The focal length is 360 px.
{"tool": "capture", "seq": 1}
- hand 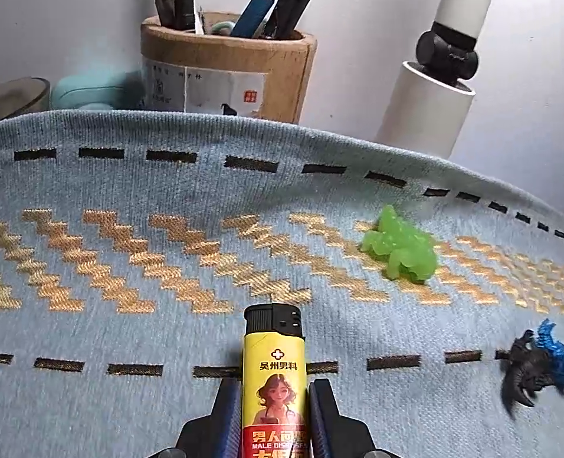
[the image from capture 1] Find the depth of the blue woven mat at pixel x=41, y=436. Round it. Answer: The blue woven mat at pixel x=41, y=436 has a depth from the camera of 4 inches.
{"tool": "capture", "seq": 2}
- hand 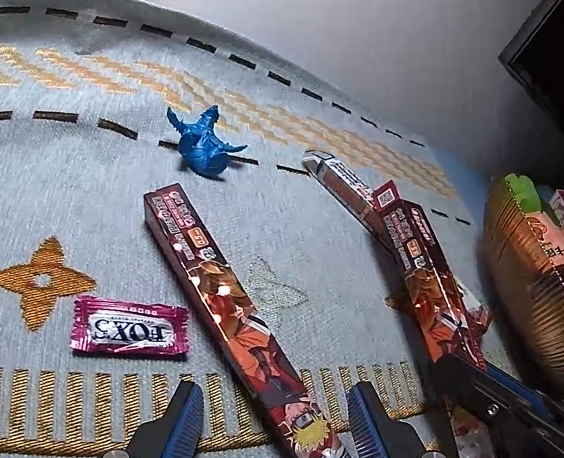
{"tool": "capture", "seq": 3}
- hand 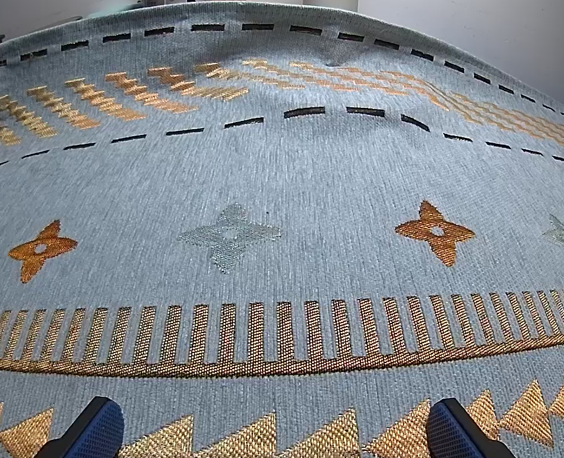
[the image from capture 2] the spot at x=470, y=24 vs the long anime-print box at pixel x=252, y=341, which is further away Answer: Between the spot at x=470, y=24 and the long anime-print box at pixel x=252, y=341, the one lying at greater depth is the spot at x=470, y=24.
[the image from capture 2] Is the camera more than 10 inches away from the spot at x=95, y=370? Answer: No.
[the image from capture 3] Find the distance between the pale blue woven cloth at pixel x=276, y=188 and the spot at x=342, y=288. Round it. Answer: Straight-line distance, the pale blue woven cloth at pixel x=276, y=188 to the spot at x=342, y=288: 3 inches.
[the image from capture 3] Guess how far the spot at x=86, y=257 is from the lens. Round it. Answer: The range from the camera to the spot at x=86, y=257 is 6 inches.
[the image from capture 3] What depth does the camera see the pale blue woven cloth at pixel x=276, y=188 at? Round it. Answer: The distance from the camera to the pale blue woven cloth at pixel x=276, y=188 comes out to 7 inches.
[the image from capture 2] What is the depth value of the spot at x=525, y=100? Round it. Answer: The image puts the spot at x=525, y=100 at a depth of 17 inches.
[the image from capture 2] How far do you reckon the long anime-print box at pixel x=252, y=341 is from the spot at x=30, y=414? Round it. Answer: The 3D distance between the long anime-print box at pixel x=252, y=341 and the spot at x=30, y=414 comes to 3 inches.
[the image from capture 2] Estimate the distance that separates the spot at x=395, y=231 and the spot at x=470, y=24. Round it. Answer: Measured in 3D, the distance from the spot at x=395, y=231 to the spot at x=470, y=24 is 13 inches.
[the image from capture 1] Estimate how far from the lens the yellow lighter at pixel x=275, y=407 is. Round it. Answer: The distance from the camera to the yellow lighter at pixel x=275, y=407 is 4 inches.
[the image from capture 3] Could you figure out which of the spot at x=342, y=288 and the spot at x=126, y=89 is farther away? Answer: Between the spot at x=342, y=288 and the spot at x=126, y=89, the one lying at greater depth is the spot at x=126, y=89.
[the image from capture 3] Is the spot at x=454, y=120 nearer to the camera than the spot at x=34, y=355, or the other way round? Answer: Between the spot at x=454, y=120 and the spot at x=34, y=355, the nearer to the camera turns out to be the spot at x=34, y=355.
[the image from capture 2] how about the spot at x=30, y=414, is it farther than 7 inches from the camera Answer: No.
